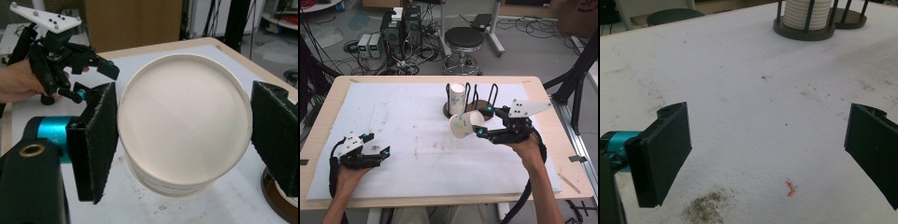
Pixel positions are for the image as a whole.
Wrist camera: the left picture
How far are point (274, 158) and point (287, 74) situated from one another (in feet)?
7.27

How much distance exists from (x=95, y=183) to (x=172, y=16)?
7.429ft

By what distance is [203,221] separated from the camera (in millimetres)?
288

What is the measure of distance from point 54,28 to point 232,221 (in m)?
0.34

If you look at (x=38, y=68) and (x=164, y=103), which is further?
(x=38, y=68)

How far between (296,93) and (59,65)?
0.47m

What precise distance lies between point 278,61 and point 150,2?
1305 mm

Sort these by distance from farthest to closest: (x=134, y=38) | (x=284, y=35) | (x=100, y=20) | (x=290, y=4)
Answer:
(x=290, y=4), (x=284, y=35), (x=134, y=38), (x=100, y=20)

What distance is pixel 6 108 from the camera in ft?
1.57

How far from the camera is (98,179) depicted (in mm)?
85

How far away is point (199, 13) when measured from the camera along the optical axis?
2.21 meters

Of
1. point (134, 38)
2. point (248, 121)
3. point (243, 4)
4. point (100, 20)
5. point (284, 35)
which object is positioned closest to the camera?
point (248, 121)

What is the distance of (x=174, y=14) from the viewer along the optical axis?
85.30 inches

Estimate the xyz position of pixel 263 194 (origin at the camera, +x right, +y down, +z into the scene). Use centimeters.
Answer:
(14.6, 10.5, 31.2)

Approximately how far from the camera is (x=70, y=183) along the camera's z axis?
1.090ft

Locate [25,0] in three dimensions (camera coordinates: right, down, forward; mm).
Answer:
(-1188, -1079, 2527)

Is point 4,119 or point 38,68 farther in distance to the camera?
point 4,119

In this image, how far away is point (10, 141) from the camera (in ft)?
1.33

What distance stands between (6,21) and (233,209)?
9.508 feet

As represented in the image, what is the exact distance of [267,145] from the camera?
3.71 inches

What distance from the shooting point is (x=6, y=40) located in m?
2.24

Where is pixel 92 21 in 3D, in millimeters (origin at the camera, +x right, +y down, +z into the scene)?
(-439, -706, 2015)

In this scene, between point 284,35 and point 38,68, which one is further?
point 284,35
